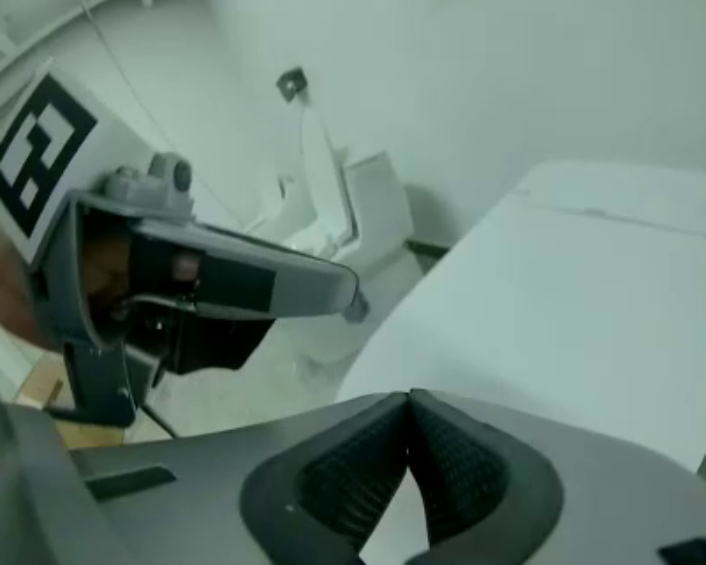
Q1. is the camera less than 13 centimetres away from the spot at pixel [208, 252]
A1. Yes

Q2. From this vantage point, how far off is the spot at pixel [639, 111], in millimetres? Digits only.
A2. 266

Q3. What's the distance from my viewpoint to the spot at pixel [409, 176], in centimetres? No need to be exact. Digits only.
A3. 102

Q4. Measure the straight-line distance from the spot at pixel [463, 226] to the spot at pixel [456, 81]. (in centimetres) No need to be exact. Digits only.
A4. 52

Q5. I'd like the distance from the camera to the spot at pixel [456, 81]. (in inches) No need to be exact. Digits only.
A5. 23

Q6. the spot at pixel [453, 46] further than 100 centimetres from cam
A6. No

